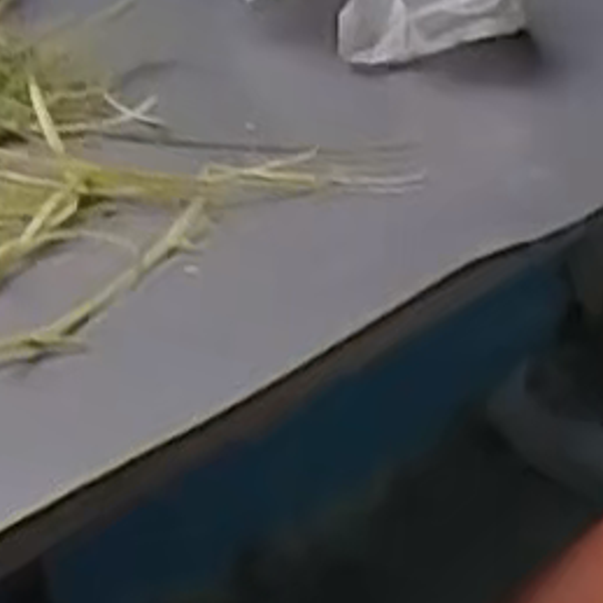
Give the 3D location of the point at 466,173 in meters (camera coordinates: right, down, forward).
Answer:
(0.045, -0.035, 0.428)

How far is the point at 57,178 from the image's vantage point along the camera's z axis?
43.4 centimetres

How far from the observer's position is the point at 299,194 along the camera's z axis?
43.2cm

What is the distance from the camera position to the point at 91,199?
429 millimetres

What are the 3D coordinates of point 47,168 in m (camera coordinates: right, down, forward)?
(-0.072, -0.037, 0.438)

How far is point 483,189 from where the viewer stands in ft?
1.395

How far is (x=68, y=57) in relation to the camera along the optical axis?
1.673 feet

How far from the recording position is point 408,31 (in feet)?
1.645

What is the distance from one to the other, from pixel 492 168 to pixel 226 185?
73 millimetres

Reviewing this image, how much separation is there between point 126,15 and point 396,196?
170mm

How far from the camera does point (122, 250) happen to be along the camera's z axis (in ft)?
1.329

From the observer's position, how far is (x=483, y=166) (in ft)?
1.414

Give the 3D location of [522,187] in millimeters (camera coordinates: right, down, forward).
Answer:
(60, -31, 428)

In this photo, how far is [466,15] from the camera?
1.630ft

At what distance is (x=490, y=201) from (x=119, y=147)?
4.52 inches
